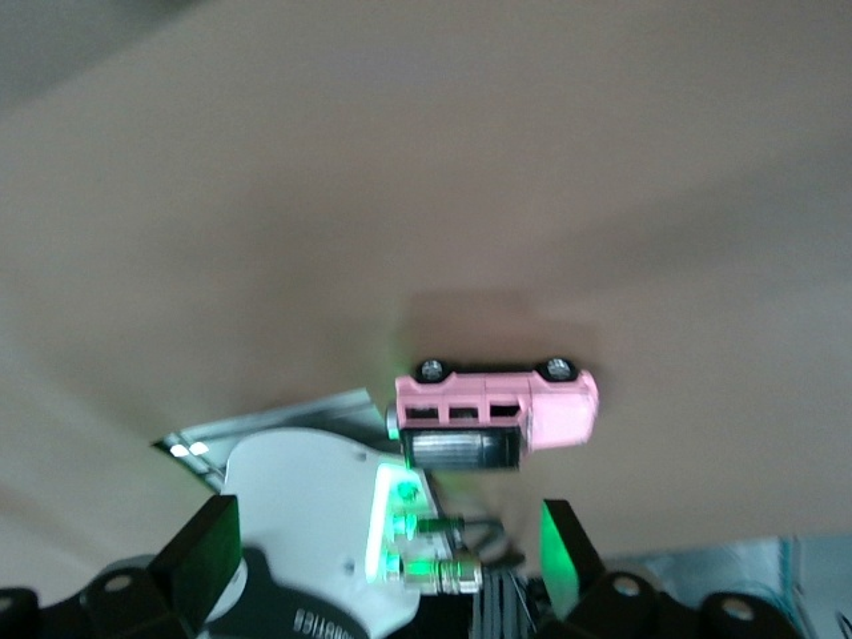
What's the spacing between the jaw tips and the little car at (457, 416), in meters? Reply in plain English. The separation between the fingertips and the little car at (457, 416) measures 0.153 meters.
